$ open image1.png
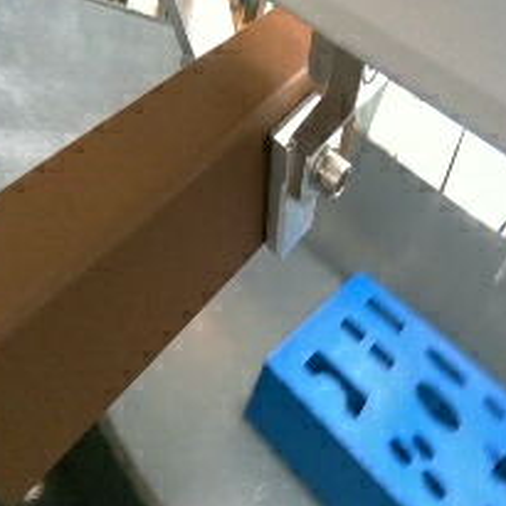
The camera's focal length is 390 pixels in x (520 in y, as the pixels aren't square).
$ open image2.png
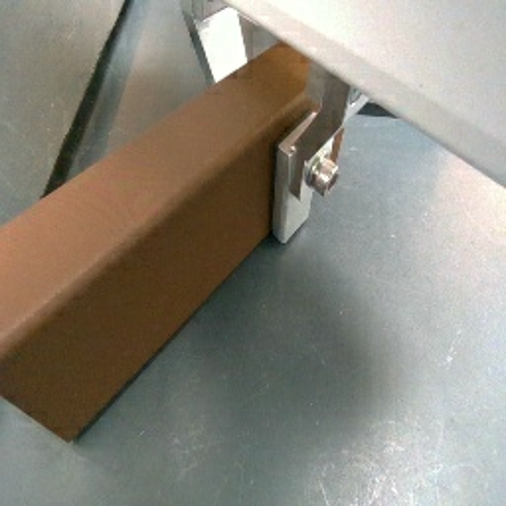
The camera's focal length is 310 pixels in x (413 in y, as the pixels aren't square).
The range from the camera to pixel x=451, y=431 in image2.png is 110 mm.
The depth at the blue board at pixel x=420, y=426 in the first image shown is 318 mm.
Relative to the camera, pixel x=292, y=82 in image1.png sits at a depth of 126 mm.
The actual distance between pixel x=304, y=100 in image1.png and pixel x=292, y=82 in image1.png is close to 7 mm.
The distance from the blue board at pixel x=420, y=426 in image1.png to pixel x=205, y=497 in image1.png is 182 mm.
